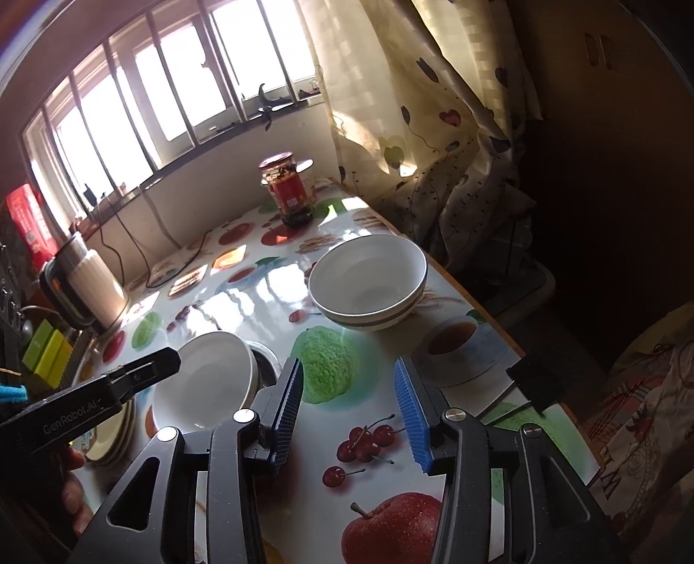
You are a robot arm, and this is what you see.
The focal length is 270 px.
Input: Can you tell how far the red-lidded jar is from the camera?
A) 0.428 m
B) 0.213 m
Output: A
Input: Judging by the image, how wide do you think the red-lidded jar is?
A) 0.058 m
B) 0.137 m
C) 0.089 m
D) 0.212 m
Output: A
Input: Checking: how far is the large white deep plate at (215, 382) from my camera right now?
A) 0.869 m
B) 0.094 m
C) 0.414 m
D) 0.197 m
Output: D
